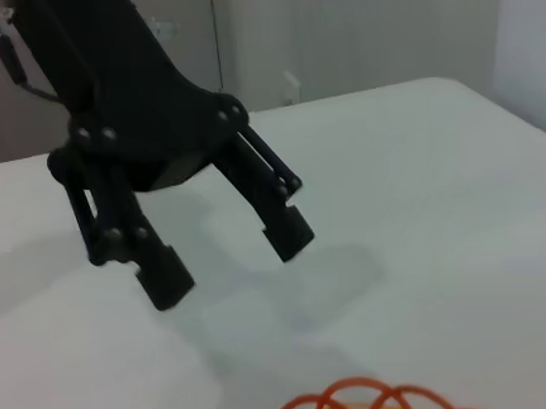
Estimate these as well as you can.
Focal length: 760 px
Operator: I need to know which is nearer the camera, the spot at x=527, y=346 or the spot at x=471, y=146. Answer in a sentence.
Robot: Between the spot at x=527, y=346 and the spot at x=471, y=146, the lens is nearest to the spot at x=527, y=346.
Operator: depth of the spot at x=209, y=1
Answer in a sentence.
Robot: The camera sees the spot at x=209, y=1 at a depth of 1.787 m.
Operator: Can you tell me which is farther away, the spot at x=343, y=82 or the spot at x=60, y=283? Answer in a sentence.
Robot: From the camera's viewpoint, the farther of the spot at x=343, y=82 and the spot at x=60, y=283 is the spot at x=343, y=82.
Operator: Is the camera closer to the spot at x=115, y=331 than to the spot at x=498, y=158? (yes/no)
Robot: Yes.
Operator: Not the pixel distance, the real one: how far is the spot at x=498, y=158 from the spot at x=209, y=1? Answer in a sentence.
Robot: The segment joining the spot at x=498, y=158 and the spot at x=209, y=1 has a length of 1.239 m.
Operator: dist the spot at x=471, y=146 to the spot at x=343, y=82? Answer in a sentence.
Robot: The estimated distance from the spot at x=343, y=82 to the spot at x=471, y=146 is 0.582 m.
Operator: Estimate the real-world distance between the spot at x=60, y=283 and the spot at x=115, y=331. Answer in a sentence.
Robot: The spot at x=60, y=283 and the spot at x=115, y=331 are 0.071 m apart.
